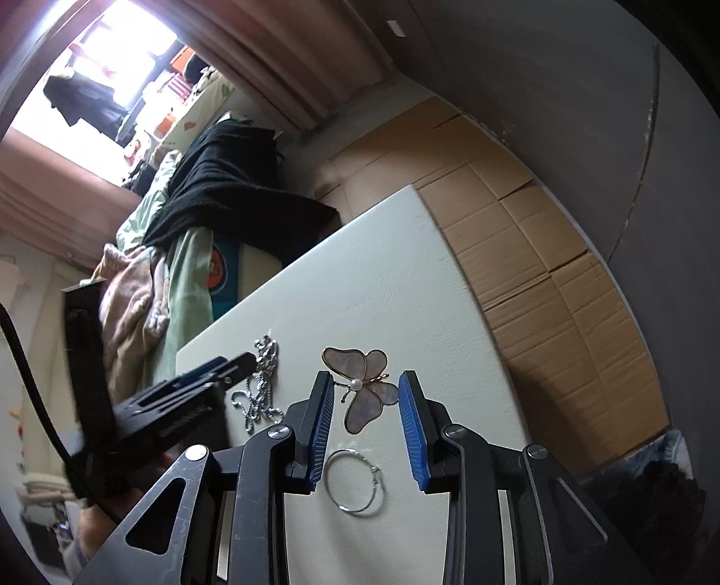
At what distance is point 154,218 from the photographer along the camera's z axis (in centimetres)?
58.8

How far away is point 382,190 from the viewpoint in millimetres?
866

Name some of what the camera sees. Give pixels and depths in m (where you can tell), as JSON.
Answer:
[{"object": "butterfly brooch", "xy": [367, 387], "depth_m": 0.126}, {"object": "thin silver hoop", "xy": [356, 482]}, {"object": "chain", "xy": [261, 392]}]

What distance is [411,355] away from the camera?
0.590 ft

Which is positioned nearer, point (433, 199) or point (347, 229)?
point (347, 229)

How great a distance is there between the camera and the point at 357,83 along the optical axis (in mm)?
1079

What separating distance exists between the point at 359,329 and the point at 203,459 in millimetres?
157

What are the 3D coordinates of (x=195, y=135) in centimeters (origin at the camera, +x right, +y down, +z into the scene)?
(-93.8, -97.4, 110.7)

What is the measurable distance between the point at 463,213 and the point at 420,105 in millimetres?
642

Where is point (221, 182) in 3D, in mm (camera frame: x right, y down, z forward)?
(-409, -365, 657)

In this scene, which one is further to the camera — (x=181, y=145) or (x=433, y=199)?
(x=181, y=145)

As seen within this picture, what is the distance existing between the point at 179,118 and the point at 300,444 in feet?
6.01

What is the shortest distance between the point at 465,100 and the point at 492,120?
15.6 cm

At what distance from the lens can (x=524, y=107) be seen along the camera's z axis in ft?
1.36

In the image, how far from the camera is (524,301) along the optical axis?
533 millimetres

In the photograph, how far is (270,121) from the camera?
1.16 m

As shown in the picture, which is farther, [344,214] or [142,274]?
[344,214]

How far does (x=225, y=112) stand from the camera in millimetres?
1060
